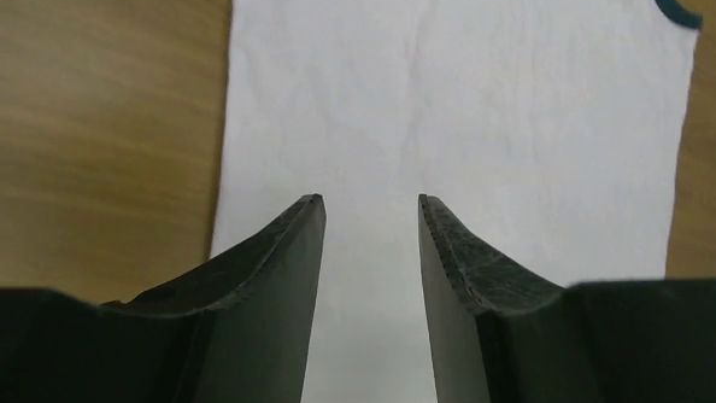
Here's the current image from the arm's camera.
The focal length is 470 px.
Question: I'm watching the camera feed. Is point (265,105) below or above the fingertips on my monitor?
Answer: above

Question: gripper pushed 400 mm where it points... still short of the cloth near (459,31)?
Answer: nope

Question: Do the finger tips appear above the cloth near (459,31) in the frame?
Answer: nope

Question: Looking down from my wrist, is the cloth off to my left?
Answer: nope

